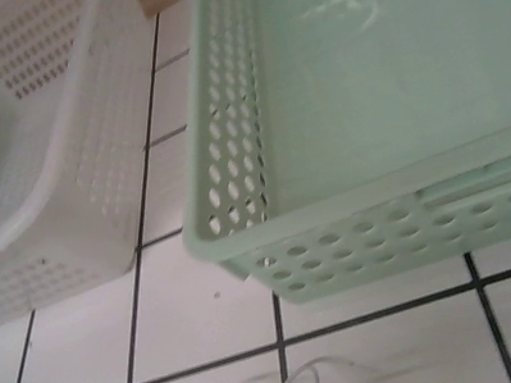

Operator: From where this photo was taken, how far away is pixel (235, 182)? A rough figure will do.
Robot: 0.26 metres
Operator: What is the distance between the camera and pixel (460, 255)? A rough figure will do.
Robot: 0.23 metres
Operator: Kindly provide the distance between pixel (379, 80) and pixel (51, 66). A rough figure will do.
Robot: 0.38 metres
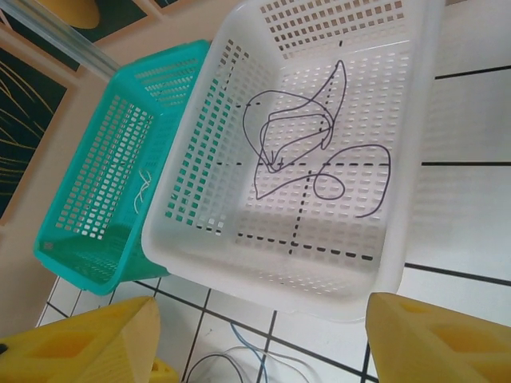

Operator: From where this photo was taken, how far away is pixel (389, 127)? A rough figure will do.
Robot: 0.33 metres
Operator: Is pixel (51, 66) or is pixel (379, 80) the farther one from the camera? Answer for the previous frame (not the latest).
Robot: pixel (51, 66)
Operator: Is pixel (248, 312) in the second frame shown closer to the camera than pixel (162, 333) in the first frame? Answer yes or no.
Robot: no
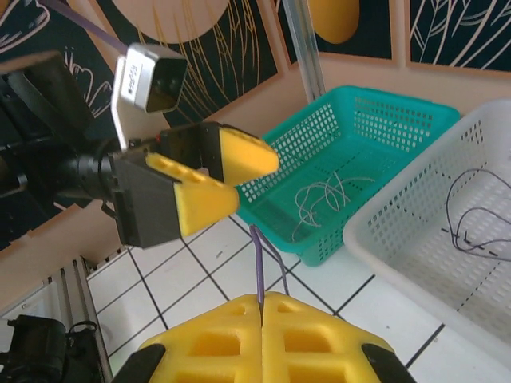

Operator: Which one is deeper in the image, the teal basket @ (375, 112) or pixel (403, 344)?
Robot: the teal basket @ (375, 112)
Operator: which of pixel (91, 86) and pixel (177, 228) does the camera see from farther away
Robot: pixel (91, 86)
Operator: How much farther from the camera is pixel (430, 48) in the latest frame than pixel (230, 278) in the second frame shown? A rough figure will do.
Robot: 0.31 metres
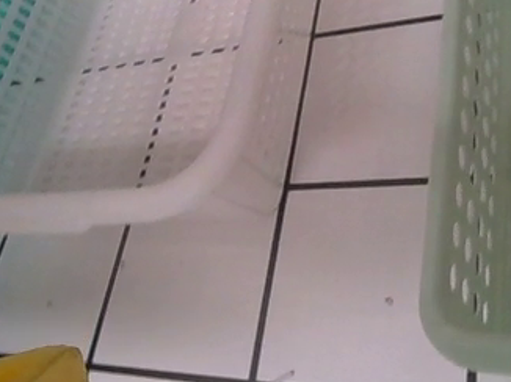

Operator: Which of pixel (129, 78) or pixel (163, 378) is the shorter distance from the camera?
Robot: pixel (163, 378)
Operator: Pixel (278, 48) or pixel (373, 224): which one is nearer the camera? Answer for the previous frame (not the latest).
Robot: pixel (373, 224)
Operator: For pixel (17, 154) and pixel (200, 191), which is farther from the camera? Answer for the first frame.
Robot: pixel (17, 154)
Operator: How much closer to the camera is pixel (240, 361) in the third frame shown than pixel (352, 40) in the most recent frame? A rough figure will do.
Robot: 0.29 metres
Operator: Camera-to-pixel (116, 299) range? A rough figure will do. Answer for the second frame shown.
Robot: 0.49 metres
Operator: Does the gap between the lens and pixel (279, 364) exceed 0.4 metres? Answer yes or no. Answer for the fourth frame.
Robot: no
